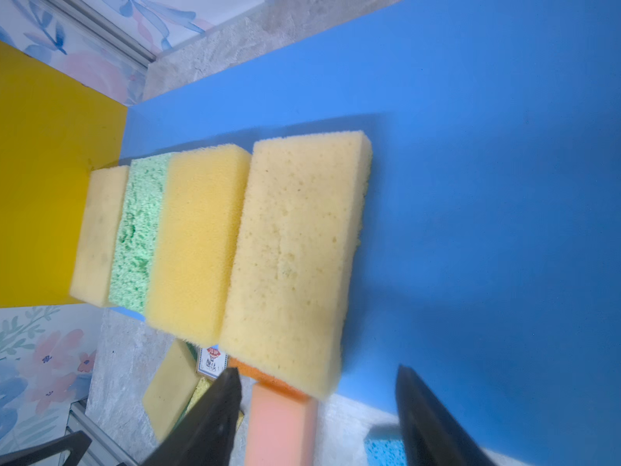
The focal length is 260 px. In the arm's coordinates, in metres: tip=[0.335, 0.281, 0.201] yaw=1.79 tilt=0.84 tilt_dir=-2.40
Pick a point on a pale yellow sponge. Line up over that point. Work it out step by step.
Pale yellow sponge: pixel (299, 258)
Going straight down, the gripper lands at: (354, 358)
Gap right in the picture ≈ -0.018 m
Gap up in the picture ≈ 0.045 m
Picture right, in the arm's axes = (cos(yaw), sin(yaw)) = (cos(1.79), sin(1.79)) = (-0.217, 0.976)
Picture up, in the arm's axes = (-sin(yaw), cos(yaw)) = (-0.976, -0.217)
Move = gap right × picture right + gap up × picture up = -0.018 × (-0.217, 0.976) + 0.045 × (-0.976, -0.217) = (-0.040, -0.027) m
Goal = tip + move = (0.335, 0.281) + (-0.040, -0.027) = (0.295, 0.254) m
Distance to move = √((-0.040)² + (-0.027)²) = 0.048 m
Lined up already (within 0.02 m)? 0.048 ≥ 0.02, so no
